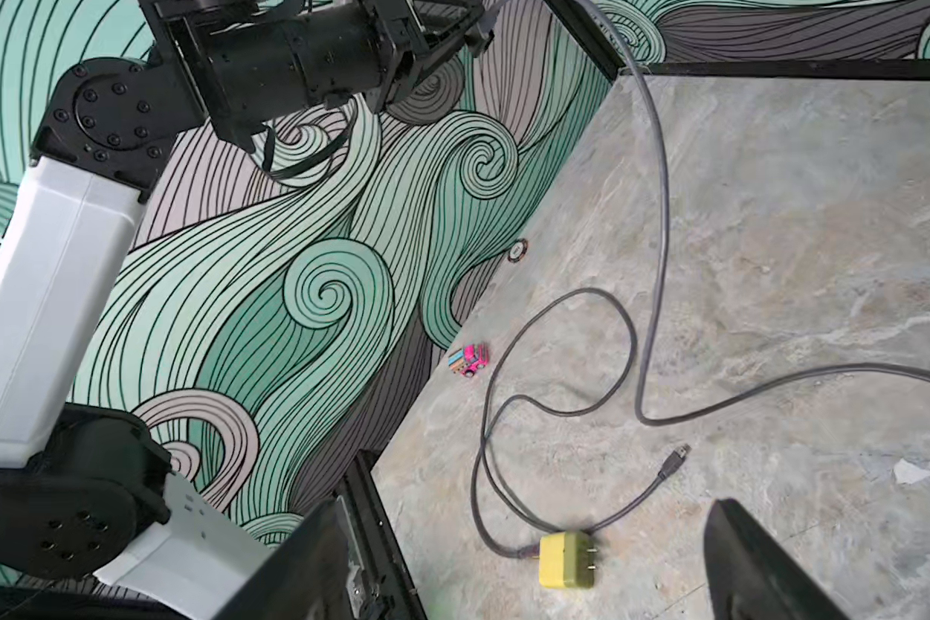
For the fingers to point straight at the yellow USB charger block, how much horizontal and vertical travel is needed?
right: 1.7 inches, down: 13.7 inches
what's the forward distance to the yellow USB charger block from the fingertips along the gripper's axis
9.1 inches
